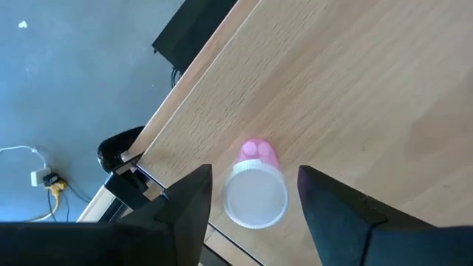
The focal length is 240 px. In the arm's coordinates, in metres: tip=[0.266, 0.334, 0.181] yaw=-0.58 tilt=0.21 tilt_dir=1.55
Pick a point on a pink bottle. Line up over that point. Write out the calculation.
Pink bottle: pixel (256, 195)
Where the gripper would land: (260, 176)
Gap right in the image: about -0.001 m
Gap up in the image: about -0.002 m
Image right, in the arm's axes = (cos(yaw), sin(yaw)) = (cos(-0.58), sin(-0.58)) = (0.836, -0.548)
Image up, in the arm's axes = (-sin(yaw), cos(yaw)) = (0.548, 0.836)
Move = gap right * image right + gap up * image up = -0.001 * (0.836, -0.548) + (-0.002) * (0.548, 0.836) = (-0.002, -0.001) m
New position = tip + move = (0.266, 0.334) + (-0.002, -0.001) = (0.264, 0.333) m
Length of the move = sqrt((-0.002)^2 + (-0.001)^2) = 0.002 m
Lined up before moving (within 0.02 m)? 0.002 < 0.02, so yes
